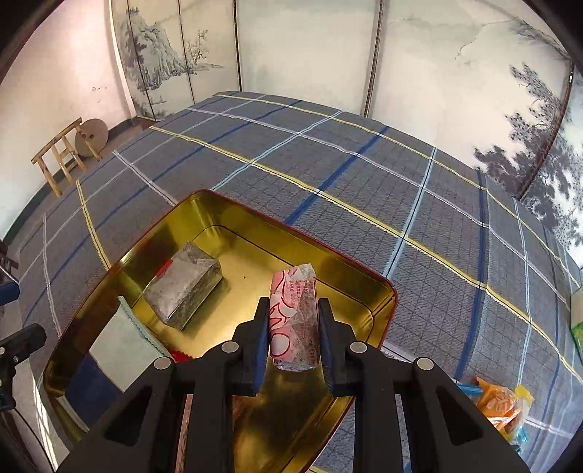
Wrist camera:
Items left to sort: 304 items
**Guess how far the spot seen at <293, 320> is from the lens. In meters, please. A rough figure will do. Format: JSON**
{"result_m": 0.10}

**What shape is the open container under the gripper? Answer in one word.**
Rectangular

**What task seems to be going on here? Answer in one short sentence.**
A gripper is picking up or placing a small wrapped item at a container.

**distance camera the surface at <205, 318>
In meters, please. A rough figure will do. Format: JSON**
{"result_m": 0.16}

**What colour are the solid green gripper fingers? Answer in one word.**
Black

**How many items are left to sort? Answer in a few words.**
304 items

